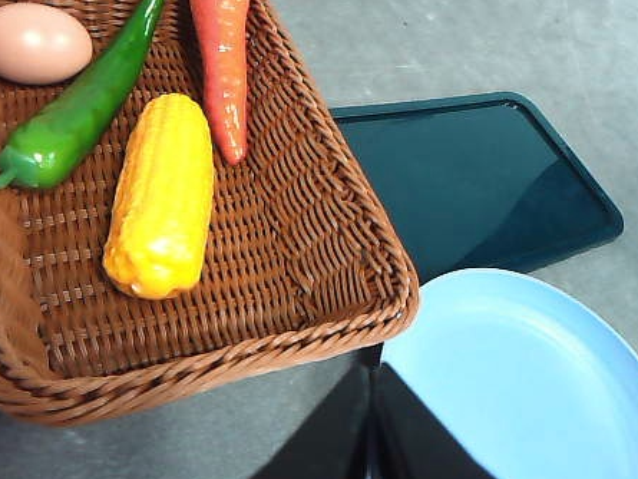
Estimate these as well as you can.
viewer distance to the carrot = 401 millimetres
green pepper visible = 1
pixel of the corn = (161, 195)
